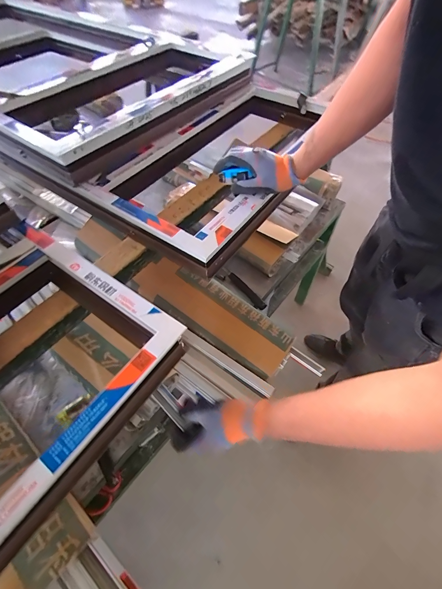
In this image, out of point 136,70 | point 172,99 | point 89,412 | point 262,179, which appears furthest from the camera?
point 136,70

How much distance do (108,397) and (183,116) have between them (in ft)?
2.198

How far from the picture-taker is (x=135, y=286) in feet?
2.236

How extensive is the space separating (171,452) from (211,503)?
236 millimetres

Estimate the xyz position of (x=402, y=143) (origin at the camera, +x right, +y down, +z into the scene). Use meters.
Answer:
(0.183, -0.152, 0.286)

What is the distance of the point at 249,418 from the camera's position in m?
0.406

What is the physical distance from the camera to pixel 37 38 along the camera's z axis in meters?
1.200

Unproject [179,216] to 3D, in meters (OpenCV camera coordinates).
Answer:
(-0.090, -0.168, 0.613)

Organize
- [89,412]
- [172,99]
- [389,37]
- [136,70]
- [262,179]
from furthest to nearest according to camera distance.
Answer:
[136,70]
[172,99]
[262,179]
[389,37]
[89,412]

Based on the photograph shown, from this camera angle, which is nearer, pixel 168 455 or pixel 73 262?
pixel 73 262

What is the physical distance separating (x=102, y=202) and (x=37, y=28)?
1302 mm

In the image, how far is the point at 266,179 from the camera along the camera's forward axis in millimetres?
519

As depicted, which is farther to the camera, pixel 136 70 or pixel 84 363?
pixel 136 70

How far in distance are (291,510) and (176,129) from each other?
1362 millimetres

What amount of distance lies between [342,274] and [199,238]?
2376 mm

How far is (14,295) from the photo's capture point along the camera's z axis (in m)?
0.469

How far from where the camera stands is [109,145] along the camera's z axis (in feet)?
1.917

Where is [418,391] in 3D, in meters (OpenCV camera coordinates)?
(0.203, 0.099, 0.291)

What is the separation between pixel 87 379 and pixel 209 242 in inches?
13.81

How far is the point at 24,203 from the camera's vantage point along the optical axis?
95.3 cm

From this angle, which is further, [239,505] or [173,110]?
[239,505]

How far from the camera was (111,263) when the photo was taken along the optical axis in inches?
20.96

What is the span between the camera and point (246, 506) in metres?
1.077
